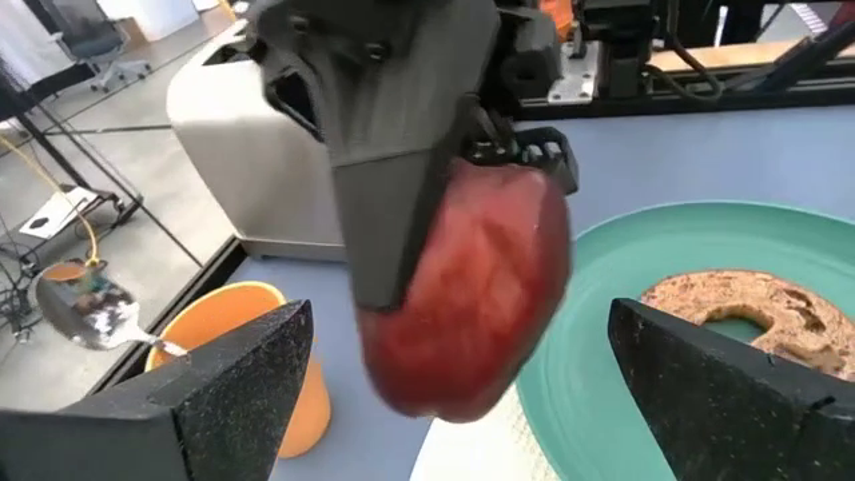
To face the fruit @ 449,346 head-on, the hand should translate 0.6 cm to the left and 0.3 cm down.
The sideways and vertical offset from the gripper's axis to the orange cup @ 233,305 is 13.3 cm to the left and 7.1 cm down.
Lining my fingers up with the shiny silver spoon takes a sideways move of 18.7 cm to the left.
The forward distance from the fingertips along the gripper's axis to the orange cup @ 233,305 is 14.2 cm.
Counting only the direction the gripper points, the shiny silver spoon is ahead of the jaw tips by 9.9 cm.
